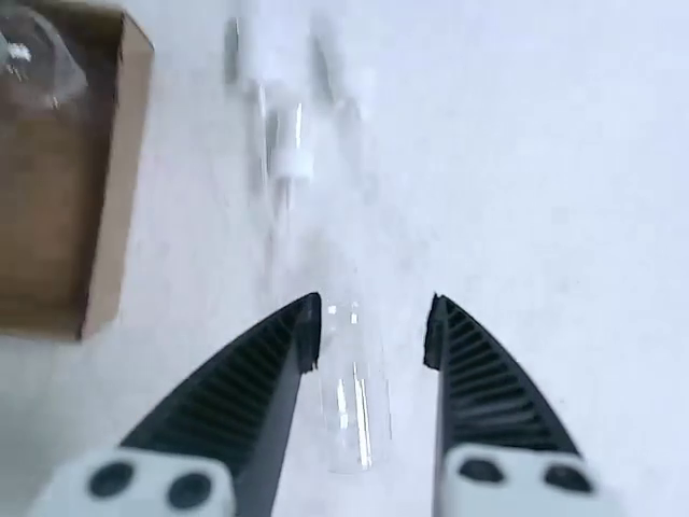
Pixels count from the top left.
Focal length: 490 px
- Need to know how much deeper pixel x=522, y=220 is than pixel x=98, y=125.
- 4.0 cm
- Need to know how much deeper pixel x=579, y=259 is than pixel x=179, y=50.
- 4.3 cm
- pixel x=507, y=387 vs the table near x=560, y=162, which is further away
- The table near x=560, y=162
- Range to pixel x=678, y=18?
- 30.5 cm
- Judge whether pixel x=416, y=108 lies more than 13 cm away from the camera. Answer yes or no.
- Yes
